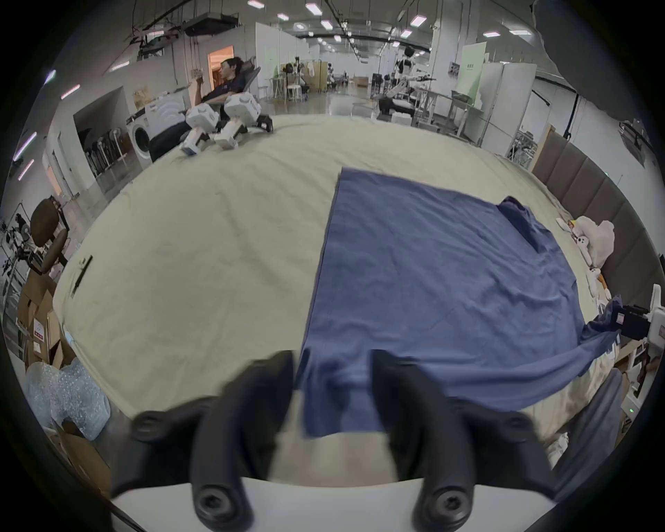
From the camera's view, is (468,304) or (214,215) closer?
(468,304)

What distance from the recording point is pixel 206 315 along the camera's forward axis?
19.0 centimetres

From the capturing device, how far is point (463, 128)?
277.9 cm

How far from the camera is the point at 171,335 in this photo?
17.0 centimetres

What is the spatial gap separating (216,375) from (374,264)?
0.720 ft

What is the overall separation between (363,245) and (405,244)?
63 mm

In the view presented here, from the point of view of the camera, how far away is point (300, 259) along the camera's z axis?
241 mm

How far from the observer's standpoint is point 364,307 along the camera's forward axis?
207mm

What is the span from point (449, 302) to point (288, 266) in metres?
0.204

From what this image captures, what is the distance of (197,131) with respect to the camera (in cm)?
49.5

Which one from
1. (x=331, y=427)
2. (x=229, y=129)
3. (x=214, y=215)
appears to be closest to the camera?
(x=331, y=427)

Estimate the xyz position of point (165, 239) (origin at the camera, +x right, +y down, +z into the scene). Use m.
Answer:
(-0.291, -0.047, 0.260)

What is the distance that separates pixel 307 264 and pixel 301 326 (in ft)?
0.259

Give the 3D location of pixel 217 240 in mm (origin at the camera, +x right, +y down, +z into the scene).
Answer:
(-171, -39, 259)

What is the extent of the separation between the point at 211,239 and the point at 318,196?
18.9 centimetres

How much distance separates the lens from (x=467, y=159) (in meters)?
0.557

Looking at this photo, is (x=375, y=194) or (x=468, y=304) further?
(x=375, y=194)

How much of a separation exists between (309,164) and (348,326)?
14.38 inches

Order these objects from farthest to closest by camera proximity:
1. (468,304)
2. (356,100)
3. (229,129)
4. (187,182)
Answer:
(356,100), (229,129), (187,182), (468,304)

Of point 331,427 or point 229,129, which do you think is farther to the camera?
point 229,129

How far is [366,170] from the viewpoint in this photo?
0.393 metres

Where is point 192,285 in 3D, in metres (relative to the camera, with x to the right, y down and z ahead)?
(-0.182, 0.025, 0.212)

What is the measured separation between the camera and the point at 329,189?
1.109 ft
